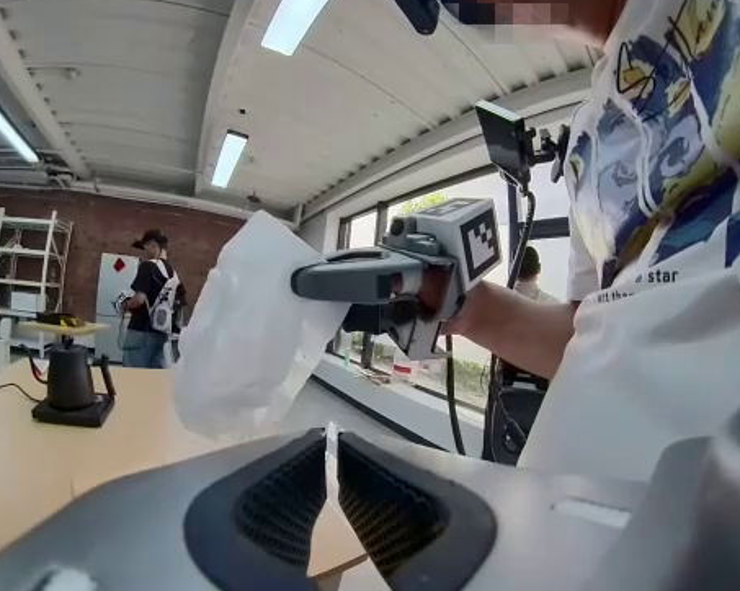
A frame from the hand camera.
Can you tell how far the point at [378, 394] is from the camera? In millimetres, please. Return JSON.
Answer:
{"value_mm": 2454}
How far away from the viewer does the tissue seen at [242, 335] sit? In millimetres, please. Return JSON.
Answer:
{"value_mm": 163}
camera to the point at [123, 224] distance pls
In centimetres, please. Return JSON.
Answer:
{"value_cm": 262.7}
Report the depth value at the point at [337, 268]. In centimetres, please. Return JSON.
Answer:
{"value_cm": 18.3}
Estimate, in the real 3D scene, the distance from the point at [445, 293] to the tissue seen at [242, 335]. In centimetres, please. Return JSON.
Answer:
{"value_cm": 16.4}
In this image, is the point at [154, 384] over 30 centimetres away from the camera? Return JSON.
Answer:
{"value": true}
